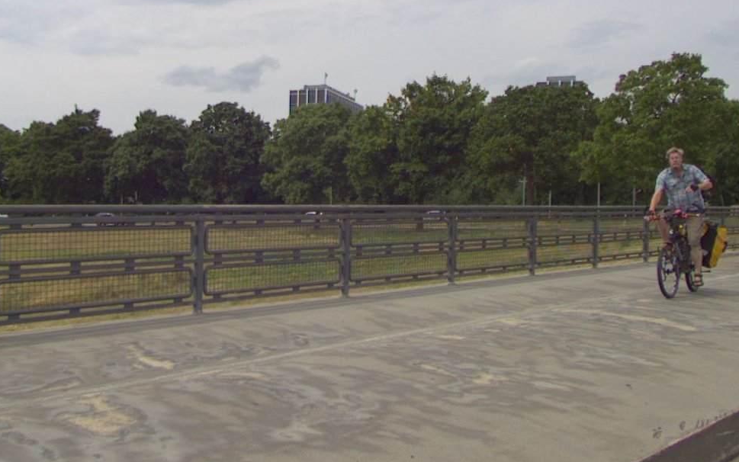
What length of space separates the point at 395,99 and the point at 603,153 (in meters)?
21.2

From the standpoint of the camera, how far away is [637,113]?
4733 centimetres

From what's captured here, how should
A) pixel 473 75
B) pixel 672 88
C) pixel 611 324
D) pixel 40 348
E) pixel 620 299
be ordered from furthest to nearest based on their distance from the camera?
pixel 473 75
pixel 672 88
pixel 40 348
pixel 620 299
pixel 611 324

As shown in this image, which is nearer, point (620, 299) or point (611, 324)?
point (611, 324)

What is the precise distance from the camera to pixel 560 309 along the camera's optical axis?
29.7ft

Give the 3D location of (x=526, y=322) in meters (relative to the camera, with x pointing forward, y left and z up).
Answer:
(7.96, -1.52, -0.87)

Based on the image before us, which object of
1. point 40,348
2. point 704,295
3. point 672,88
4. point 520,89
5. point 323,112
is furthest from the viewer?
point 323,112

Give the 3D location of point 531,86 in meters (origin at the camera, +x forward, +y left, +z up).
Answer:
(58.74, -11.75, 10.39)

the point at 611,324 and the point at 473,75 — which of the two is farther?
the point at 473,75

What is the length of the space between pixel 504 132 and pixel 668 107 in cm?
1379

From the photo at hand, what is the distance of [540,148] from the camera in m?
57.0

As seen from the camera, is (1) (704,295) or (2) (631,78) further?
(2) (631,78)

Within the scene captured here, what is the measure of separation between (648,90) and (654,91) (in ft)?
1.23

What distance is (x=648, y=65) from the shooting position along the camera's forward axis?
50.1m

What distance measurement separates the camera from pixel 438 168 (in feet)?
208

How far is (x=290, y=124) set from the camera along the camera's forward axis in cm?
7242

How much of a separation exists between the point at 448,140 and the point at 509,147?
7.26 m

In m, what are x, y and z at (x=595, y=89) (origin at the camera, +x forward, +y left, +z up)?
(59.07, -16.32, 10.14)

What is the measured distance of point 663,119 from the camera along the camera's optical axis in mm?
45964

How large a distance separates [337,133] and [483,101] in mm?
13524

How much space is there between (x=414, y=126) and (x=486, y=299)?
2133 inches

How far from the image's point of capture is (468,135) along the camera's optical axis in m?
62.7

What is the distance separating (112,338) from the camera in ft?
99.5
